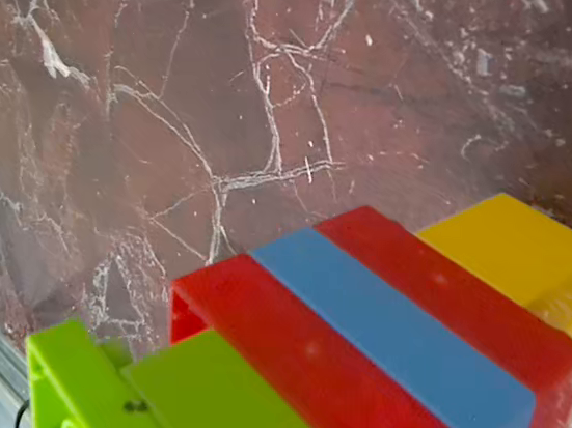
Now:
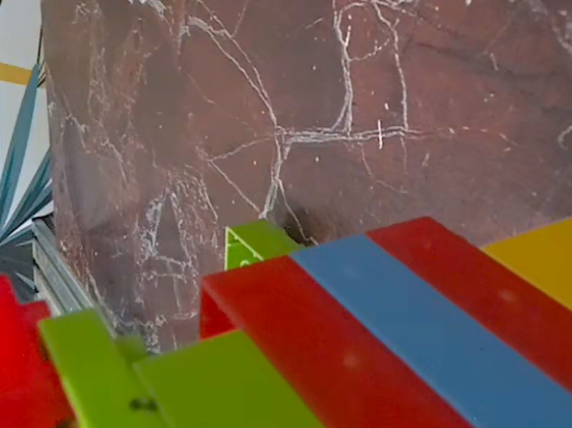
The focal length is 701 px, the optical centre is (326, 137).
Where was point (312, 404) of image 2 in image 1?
[274, 405]
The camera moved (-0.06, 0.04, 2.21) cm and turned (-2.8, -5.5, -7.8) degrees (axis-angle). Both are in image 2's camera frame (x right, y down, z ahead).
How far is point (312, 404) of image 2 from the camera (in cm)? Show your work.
Match in image 1: (274, 405)
Lens distortion: small, but non-square pixels can throw off triangulation
Depth ≈ 10.2 cm
